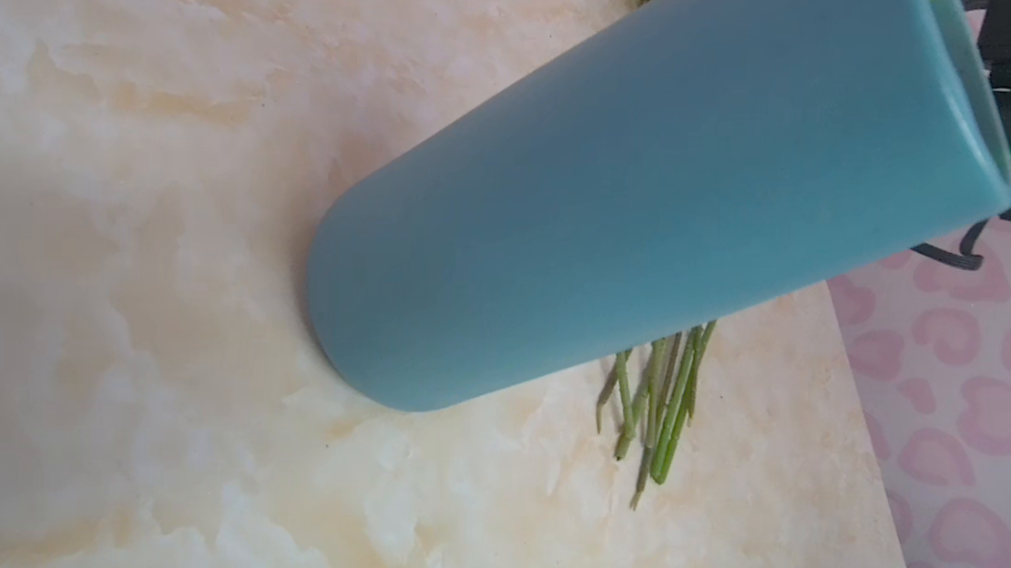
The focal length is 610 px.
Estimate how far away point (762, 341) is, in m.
0.53
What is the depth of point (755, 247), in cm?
14.1
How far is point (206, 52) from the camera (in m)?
0.25
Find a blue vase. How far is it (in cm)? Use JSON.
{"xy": [765, 132], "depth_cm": 12.7}
